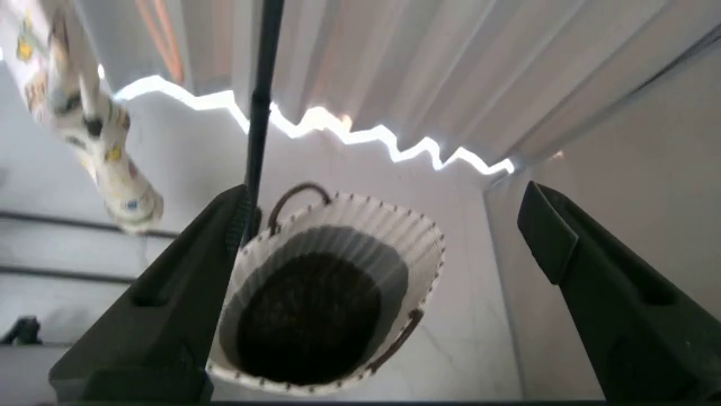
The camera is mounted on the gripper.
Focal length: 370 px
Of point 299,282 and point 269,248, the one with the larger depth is point 299,282.
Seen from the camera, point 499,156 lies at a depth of 149.6 centimetres.
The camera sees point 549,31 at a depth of 98.9 centimetres.
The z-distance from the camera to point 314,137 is 138.5 centimetres.
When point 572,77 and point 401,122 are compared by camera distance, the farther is point 401,122.
